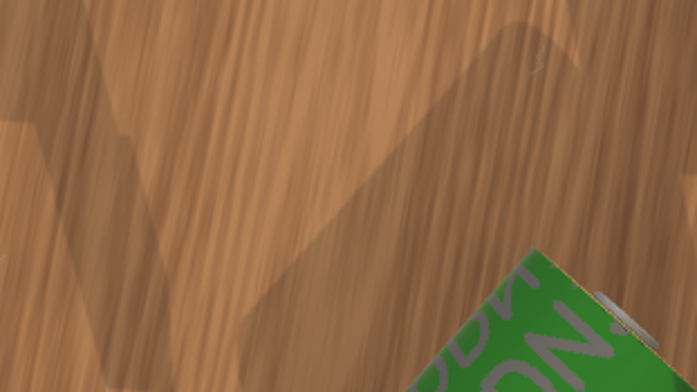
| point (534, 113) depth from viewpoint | 16.2 cm |
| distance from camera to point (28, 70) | 17.5 cm |
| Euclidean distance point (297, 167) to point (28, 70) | 4.8 cm |
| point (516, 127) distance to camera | 16.3 cm |
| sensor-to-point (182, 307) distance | 17.0 cm |
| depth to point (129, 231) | 17.2 cm |
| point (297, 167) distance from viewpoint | 16.8 cm |
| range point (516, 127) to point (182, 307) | 6.1 cm |
